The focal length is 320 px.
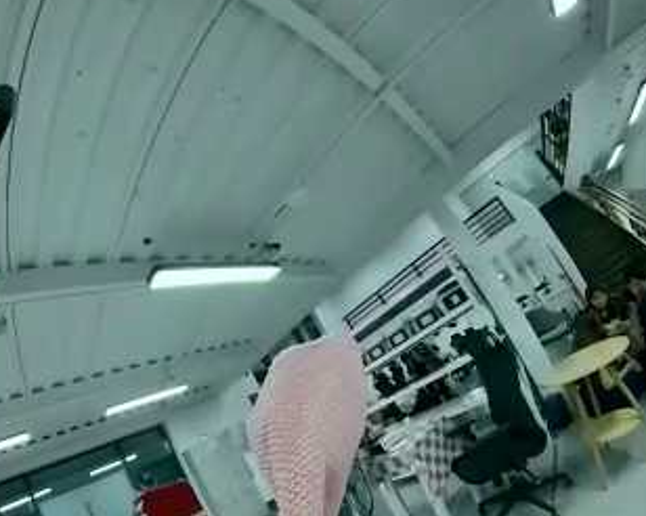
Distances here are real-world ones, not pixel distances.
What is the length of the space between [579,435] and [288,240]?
3.140 meters

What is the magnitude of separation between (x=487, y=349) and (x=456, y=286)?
1133 millimetres

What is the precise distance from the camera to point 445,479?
5.233 ft

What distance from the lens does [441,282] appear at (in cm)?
296.6

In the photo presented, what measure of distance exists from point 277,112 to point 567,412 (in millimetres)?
3302

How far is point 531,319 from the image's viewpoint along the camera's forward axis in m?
2.977

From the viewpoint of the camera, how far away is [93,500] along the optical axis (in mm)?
3015

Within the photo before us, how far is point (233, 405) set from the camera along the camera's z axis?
14.609 ft

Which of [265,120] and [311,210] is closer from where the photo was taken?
[265,120]

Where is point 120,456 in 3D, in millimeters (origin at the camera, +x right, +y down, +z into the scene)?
(-3202, 2820, 3671)

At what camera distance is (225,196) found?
2374 mm

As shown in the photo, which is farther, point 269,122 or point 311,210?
point 311,210

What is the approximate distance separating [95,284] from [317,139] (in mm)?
1848

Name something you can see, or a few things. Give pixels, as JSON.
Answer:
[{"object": "cloth", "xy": [309, 443]}]

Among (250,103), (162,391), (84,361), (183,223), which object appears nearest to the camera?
(250,103)

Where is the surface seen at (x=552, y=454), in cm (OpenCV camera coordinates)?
(185.2, 135.6, 184.0)

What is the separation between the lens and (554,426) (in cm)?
224.2

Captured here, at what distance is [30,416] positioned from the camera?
95.48 inches
